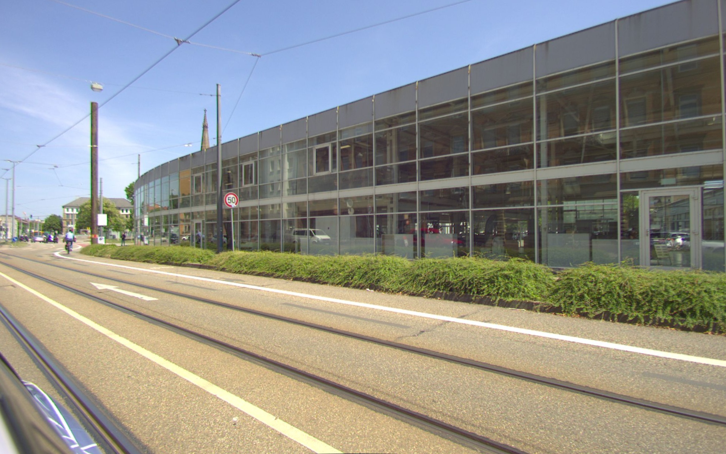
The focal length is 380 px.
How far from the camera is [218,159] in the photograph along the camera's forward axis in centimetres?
2404

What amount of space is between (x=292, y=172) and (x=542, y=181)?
12.2m

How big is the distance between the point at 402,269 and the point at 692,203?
287 inches

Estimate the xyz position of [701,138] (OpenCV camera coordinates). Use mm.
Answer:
(17996, -4446, 19740)

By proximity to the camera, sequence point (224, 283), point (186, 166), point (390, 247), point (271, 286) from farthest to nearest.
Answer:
1. point (186, 166)
2. point (390, 247)
3. point (224, 283)
4. point (271, 286)

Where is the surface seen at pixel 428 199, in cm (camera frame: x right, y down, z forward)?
(361, -131, 1908)

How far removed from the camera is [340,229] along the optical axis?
57.1 feet

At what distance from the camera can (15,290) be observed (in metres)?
10.3

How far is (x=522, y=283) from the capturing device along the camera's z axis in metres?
7.56

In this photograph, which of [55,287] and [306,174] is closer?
[55,287]

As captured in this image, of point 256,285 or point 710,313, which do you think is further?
point 256,285

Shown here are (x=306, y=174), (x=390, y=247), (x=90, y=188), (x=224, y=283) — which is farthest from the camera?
(x=90, y=188)

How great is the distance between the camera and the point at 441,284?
8.51 metres

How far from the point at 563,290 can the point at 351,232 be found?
11.3m

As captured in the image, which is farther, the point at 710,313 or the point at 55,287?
the point at 55,287

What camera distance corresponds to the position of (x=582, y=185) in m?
33.2

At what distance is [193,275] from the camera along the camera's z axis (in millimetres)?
13510

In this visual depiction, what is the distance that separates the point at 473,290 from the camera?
8.02 m

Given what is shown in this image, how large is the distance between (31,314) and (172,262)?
11.0m

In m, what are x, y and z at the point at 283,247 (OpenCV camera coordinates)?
(-4.91, 1.40, 25.11)

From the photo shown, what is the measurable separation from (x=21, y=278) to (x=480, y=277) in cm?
1542

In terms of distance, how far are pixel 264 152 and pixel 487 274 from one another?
55.1 ft

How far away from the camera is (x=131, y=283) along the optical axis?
11.4m
